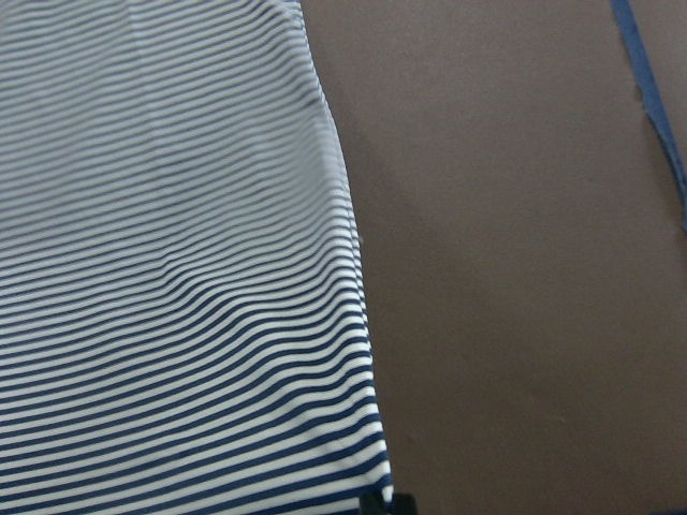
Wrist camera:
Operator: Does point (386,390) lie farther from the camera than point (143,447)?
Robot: Yes.
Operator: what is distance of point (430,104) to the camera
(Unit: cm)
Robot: ~30.0cm.
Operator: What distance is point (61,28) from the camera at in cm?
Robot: ~32.5cm.
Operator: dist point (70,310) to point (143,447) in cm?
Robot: ~9.6cm.
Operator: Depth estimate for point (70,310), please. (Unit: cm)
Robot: ~28.2cm.
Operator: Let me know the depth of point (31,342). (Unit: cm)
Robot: ~27.5cm.
